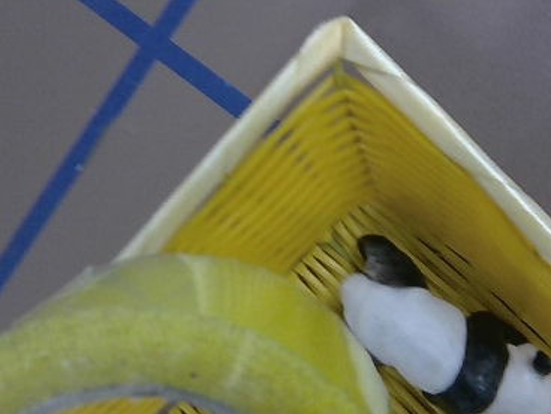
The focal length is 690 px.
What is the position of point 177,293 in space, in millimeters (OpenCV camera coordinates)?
(-17, 14, 120)

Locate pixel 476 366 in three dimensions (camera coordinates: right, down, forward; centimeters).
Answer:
(6.6, 5.2, 22.9)

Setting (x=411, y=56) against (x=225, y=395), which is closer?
(x=225, y=395)

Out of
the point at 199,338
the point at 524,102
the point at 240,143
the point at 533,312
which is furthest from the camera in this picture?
the point at 524,102

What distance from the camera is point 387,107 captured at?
8.55 inches

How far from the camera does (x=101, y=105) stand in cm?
30.9

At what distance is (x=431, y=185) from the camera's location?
236 mm

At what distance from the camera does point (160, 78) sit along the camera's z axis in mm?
303

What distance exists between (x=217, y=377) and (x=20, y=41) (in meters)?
0.254

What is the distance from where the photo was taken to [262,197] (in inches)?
9.52

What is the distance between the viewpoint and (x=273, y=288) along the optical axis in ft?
0.436

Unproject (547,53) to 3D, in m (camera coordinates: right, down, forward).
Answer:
(0.108, -0.061, 0.266)

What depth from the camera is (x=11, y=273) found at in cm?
32.2

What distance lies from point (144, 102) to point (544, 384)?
195 millimetres

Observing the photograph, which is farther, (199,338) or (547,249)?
(547,249)

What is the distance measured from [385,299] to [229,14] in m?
0.140

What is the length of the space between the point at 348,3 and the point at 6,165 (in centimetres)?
17.0

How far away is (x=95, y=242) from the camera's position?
0.312m

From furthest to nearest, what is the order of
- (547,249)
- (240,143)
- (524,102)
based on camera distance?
(524,102) > (240,143) > (547,249)

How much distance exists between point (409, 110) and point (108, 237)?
159mm

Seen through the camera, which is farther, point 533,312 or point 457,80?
point 457,80

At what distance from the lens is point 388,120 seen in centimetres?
22.3

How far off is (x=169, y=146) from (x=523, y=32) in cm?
15.5
